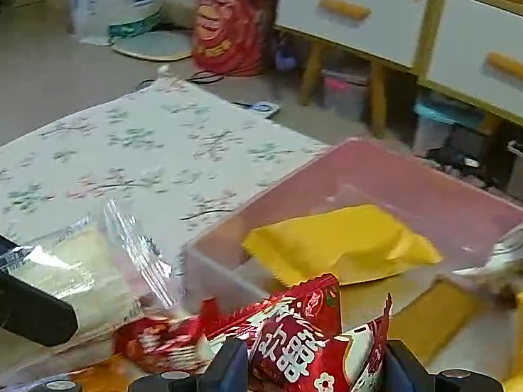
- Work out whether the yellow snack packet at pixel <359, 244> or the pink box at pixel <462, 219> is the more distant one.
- the pink box
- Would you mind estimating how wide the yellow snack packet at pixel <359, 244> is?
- 1.9 inches
